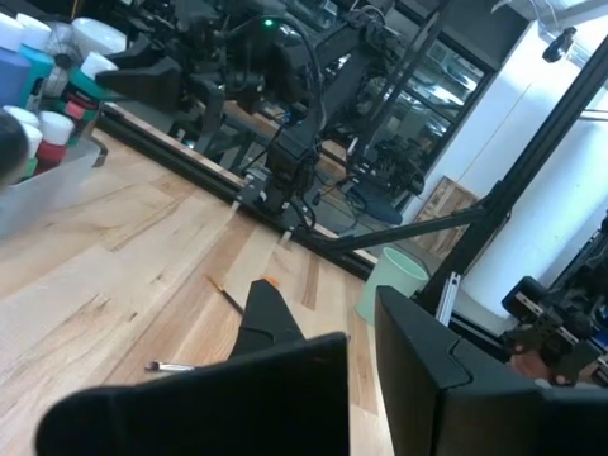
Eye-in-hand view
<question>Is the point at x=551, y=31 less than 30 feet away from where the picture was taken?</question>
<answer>yes</answer>
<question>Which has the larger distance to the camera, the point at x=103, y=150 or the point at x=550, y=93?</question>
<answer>The point at x=550, y=93 is the more distant one.</answer>
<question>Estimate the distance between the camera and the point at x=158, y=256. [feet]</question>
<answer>It's about 1.6 feet away.</answer>
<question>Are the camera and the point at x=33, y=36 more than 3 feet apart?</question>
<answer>no</answer>
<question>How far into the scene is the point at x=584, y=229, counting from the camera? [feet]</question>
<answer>Maybe 11.5 feet.</answer>
